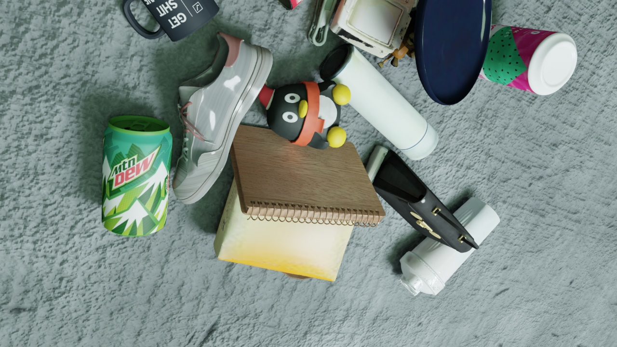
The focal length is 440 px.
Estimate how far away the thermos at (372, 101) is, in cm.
69.5
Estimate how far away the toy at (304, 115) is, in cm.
62.9
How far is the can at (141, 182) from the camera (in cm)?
58.2
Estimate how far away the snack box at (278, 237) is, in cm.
67.8
